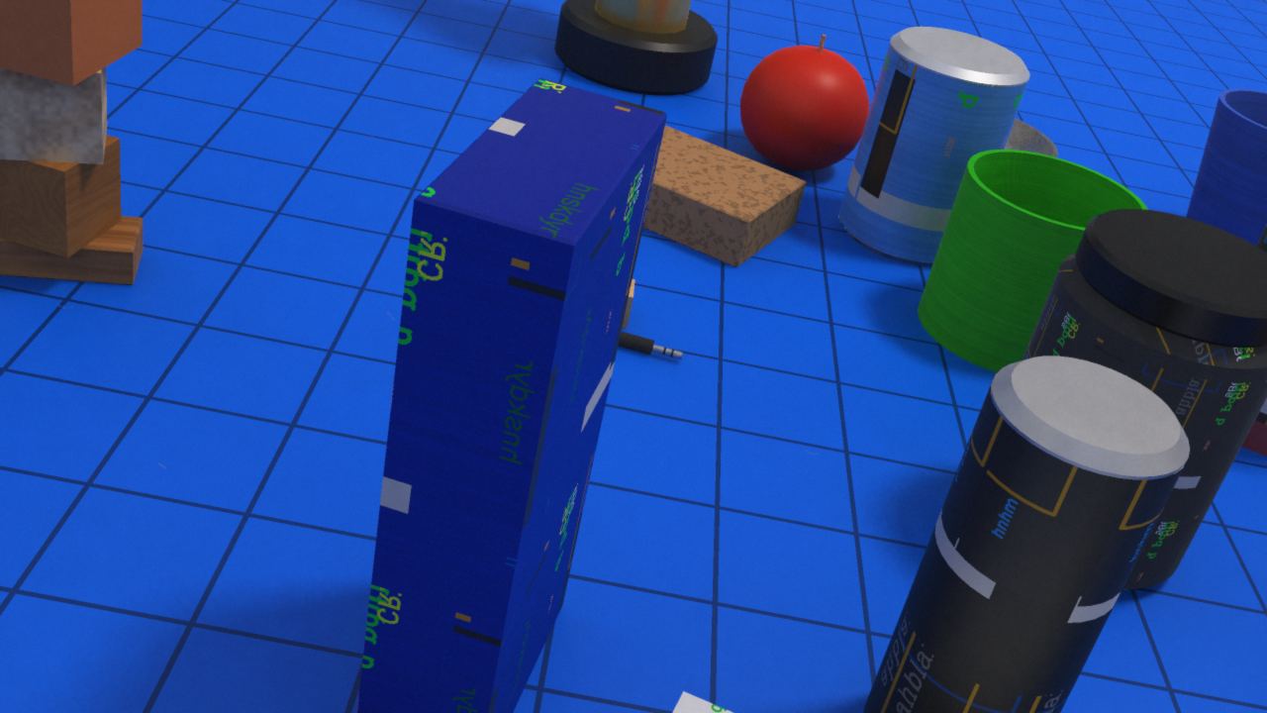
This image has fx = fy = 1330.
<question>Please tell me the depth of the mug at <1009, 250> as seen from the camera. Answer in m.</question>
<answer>0.610 m.</answer>
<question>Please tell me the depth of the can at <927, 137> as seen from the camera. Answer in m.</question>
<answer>0.681 m.</answer>
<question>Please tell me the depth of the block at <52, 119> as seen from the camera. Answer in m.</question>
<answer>0.512 m.</answer>
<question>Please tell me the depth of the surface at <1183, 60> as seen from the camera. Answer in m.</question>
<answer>1.184 m.</answer>
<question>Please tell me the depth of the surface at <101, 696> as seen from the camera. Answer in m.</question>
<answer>0.378 m.</answer>
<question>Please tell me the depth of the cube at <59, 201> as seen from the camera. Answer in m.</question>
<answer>0.524 m.</answer>
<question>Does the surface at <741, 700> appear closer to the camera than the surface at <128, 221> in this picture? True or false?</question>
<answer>True.</answer>
